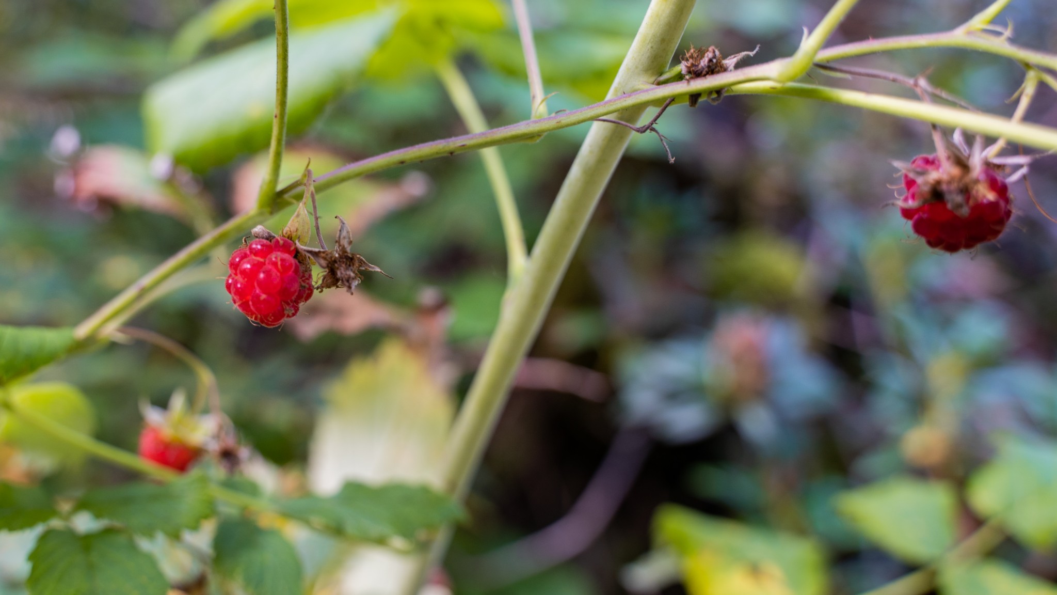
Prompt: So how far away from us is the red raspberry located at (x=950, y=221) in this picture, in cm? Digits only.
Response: 10.7

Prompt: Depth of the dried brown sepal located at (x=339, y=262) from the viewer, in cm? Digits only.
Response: 10.4

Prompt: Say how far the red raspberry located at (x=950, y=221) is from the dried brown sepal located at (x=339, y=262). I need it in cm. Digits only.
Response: 8.3

